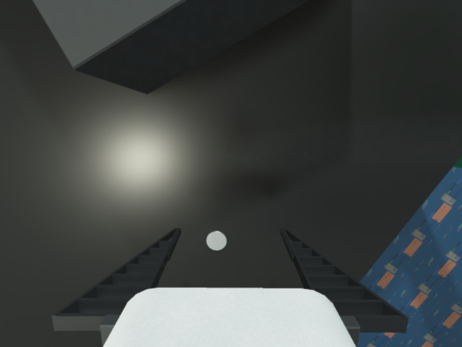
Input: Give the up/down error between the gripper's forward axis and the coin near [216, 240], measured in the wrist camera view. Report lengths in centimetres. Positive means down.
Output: 2.9
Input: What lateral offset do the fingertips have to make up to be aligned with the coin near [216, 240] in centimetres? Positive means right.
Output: -1.2
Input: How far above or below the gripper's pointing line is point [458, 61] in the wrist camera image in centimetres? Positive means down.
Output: -12.0
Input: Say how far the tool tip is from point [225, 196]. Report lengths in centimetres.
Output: 4.6
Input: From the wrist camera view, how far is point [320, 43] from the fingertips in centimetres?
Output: 15.8
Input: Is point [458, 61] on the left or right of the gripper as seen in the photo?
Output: right
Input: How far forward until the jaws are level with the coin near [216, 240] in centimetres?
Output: 4.1
